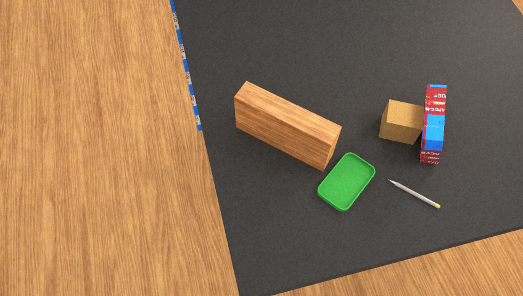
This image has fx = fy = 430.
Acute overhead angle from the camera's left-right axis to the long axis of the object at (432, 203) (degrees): 33
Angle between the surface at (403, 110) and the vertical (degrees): 90
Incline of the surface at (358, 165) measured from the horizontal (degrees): 0
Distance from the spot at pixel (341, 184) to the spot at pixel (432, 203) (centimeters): 18.7
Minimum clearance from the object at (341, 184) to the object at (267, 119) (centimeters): 1.4
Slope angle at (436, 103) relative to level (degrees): 15
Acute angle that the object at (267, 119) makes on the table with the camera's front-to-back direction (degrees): 61
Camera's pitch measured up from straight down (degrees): 29
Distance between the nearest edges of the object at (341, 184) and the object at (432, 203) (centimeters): 3.0
